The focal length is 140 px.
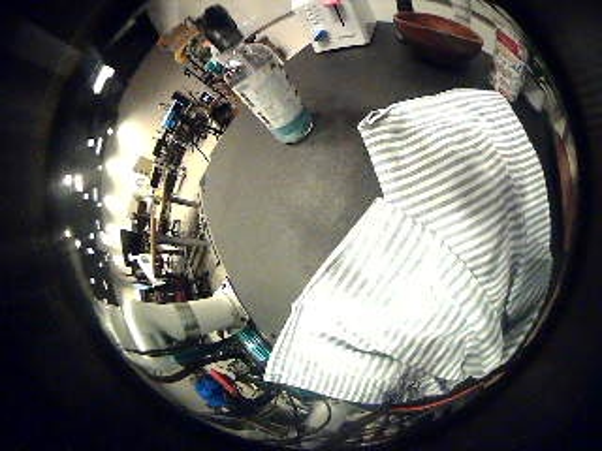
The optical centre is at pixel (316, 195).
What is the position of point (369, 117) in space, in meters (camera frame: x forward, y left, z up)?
(0.164, -0.065, 0.093)

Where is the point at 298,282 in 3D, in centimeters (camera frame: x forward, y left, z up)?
(17.3, 2.9, -12.8)

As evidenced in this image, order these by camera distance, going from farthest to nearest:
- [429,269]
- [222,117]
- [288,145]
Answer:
[222,117] → [288,145] → [429,269]

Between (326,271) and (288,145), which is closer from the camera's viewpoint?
(326,271)

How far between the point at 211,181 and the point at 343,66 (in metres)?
0.471

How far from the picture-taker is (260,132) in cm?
30.8

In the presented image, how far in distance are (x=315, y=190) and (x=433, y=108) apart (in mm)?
208

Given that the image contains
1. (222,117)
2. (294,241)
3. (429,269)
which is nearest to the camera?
(429,269)

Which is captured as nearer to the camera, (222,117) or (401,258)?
(401,258)

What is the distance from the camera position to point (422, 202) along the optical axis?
132mm

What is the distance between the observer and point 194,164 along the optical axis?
2.678m

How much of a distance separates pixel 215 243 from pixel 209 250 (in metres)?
1.970

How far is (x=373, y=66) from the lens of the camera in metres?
0.224

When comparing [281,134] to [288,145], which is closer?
[281,134]

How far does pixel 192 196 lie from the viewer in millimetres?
2247

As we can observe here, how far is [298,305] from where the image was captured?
0.471 ft

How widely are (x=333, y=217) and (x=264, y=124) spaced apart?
27.8cm

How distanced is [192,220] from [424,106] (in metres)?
3.120

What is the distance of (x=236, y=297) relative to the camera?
29.2cm

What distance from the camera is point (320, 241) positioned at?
177 mm

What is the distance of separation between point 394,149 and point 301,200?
141 mm

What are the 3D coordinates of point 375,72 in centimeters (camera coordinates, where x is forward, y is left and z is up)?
(21.8, -11.2, 23.5)

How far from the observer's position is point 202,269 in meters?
1.568
